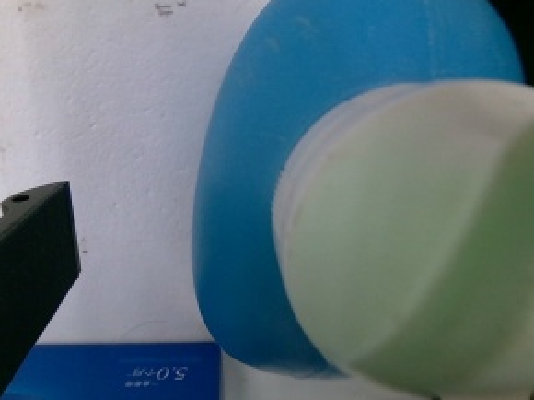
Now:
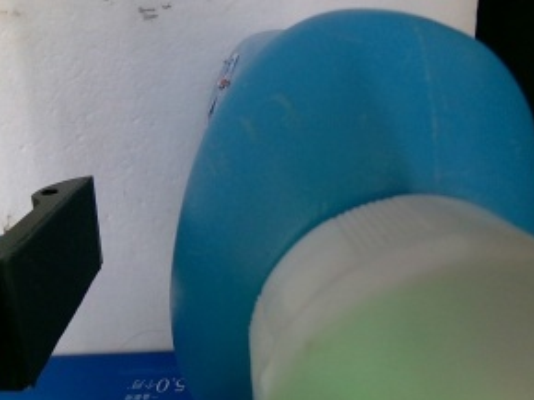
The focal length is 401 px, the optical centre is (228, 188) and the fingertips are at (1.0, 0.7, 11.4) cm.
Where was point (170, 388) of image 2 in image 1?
[170, 376]
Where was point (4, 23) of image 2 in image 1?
[27, 14]
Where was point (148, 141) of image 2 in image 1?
[158, 131]
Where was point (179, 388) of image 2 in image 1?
[179, 376]
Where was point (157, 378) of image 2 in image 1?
[157, 367]
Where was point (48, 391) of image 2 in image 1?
[44, 378]
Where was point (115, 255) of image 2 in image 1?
[120, 244]
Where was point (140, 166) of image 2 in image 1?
[150, 156]
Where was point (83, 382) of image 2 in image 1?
[82, 369]
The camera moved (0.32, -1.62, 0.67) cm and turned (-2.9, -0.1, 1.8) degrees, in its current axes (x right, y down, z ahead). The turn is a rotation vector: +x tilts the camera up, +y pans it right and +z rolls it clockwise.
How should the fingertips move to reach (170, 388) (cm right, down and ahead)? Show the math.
Same point in image 1: (170, 376)
Lens distortion: small
Corrected for the turn = (170, 376) rotated by (2.9, 0.1, -1.8) degrees = (177, 353)
Disparity in y = 353 - 388 = -35 px
Pixels from centre = 353 - 188 = 165 px
Depth = (focal length · move down - pixels from centre · move ahead) / disparity = (401 · (-1.62) - 165 · 0.67) / (-35) = (-649.62 - 110.55) / (-35) = -760.17 / (-35) = 21.7 cm
Right of the camera = (x - centre x) · depth / focal length = (170 - 228) · 21.7 / 401 = -3.1 cm
Down from the camera = (y - centre y) · depth / focal length = (388 - 188) · 21.7 / 401 = 10.8 cm
From the fingertips = (right, down, depth) - fingertips = (-3.1, 10.8, 21.7) - (1.0, 0.7, 11.4) = (-4.1, 10.1, 10.3) cm
Is that point where the fingertips would close? no
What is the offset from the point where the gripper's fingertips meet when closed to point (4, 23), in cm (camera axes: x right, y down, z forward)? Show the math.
Same point in image 1: (27, 14)
Lens distortion: small
Corrected for the turn = (27, 14) rotated by (2.9, 0.1, -1.8) degrees = (17, -4)
Disparity in y = -4 - 23 = -27 px
Pixels from centre = -4 - 188 = -192 px
Depth = (focal length · move down - pixels from centre · move ahead) / disparity = (401 · (-1.62) - (-192) · 0.67) / (-27) = (-649.62 - (-128.64)) / (-27) = -520.98 / (-27) = 19.3 cm
Right of the camera = (x - centre x) · depth / focal length = (4 - 228) · 19.3 / 401 = -10.8 cm
Down from the camera = (y - centre y) · depth / focal length = (23 - 188) · 19.3 / 401 = -7.9 cm
From the fingertips = (right, down, depth) - fingertips = (-10.8, -7.9, 19.3) - (1.0, 0.7, 11.4) = (-11.8, -8.6, 7.9) cm
Is that point where the fingertips would close? no
